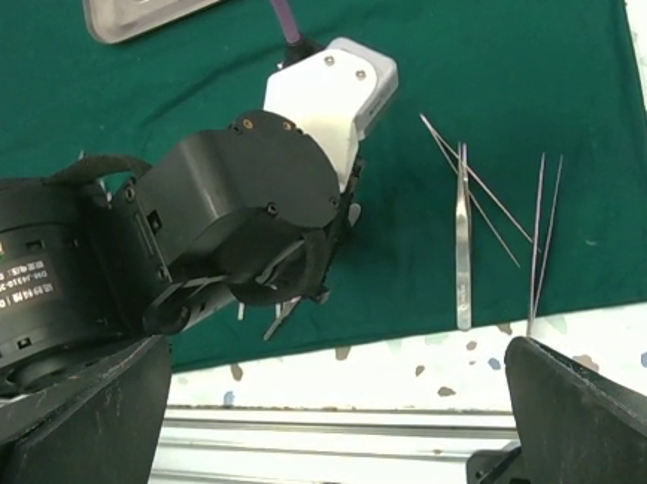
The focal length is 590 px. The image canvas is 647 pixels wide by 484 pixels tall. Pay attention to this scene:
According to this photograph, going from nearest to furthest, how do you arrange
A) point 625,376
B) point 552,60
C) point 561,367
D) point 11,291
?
point 561,367 → point 11,291 → point 625,376 → point 552,60

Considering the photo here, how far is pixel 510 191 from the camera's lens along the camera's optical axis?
1.350ft

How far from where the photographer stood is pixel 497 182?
16.36 inches

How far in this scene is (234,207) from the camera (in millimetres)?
217

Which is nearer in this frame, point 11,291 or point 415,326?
point 11,291

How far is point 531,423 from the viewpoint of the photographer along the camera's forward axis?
0.126m

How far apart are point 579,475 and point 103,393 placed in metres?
0.088

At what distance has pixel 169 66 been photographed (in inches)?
21.27

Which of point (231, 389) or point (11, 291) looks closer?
point (11, 291)

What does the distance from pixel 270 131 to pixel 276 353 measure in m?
0.276

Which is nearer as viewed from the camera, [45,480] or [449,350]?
[45,480]

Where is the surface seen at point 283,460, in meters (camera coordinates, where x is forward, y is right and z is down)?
(0.477, -0.033, 0.182)

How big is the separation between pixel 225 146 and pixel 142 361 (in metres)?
0.115

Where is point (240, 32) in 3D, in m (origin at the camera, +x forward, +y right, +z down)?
(0.511, -0.070, -0.178)

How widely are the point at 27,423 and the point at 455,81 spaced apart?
39.9 cm

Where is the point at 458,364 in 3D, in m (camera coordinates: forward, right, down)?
(0.422, 0.099, 0.090)

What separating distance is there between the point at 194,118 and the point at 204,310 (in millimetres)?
288

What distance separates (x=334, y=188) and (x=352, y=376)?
239 millimetres

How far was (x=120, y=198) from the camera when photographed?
0.249 metres

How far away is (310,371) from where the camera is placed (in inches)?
18.57

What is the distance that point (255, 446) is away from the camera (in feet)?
1.604

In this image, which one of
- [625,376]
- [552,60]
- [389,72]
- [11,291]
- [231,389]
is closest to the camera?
[11,291]

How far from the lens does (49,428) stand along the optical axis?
89mm
